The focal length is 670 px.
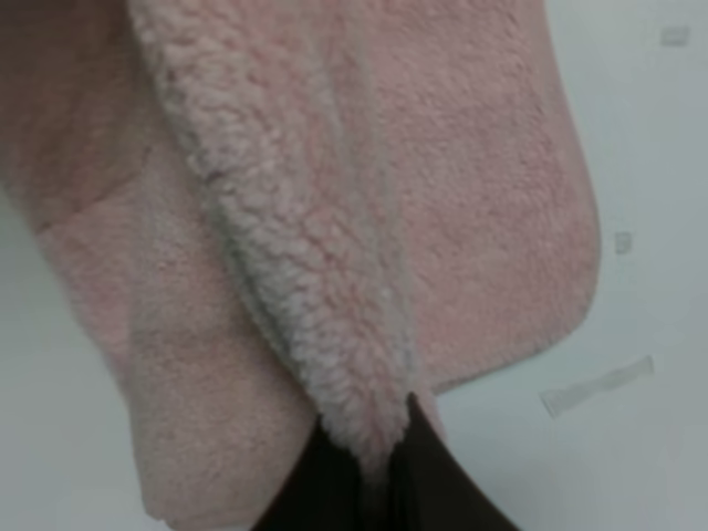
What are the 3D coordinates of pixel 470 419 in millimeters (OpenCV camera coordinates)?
(42, 55, 246)

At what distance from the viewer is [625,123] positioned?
229 millimetres

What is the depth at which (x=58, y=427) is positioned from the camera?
227mm

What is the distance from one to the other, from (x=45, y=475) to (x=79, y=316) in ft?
0.198

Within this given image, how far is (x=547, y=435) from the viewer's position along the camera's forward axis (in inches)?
9.89

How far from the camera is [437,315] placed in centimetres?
22.5

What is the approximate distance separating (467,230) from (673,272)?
3.16 inches

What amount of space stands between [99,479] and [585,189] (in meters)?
0.193

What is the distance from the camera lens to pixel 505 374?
0.243 meters

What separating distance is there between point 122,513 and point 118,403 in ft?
0.135

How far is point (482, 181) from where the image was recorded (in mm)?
222

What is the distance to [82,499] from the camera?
9.20 inches

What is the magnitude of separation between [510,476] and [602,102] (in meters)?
0.138

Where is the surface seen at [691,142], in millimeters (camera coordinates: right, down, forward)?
(115, -43, 233)

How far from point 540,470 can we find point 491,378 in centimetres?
4.3

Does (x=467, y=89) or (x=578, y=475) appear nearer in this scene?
(x=467, y=89)

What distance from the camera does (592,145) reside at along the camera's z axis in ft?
0.751

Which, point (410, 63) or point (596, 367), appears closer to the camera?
point (410, 63)

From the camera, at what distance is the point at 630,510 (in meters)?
0.263

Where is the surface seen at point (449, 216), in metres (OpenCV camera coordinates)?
(0.031, -0.017, 0.221)
